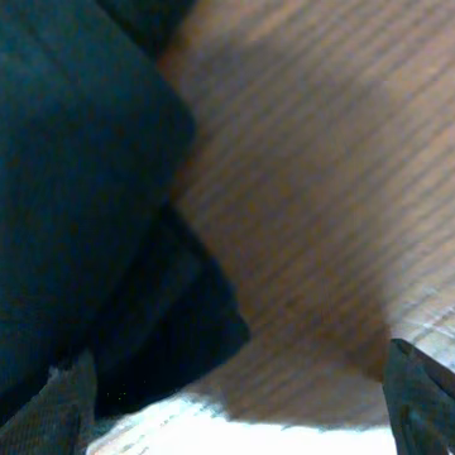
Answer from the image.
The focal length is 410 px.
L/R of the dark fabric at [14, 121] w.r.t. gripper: Left
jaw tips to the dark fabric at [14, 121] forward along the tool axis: 2.4 cm
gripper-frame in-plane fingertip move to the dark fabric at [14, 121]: 5.2 cm left, 5.4 cm up
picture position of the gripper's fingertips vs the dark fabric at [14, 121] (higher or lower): Lower
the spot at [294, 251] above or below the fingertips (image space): Above
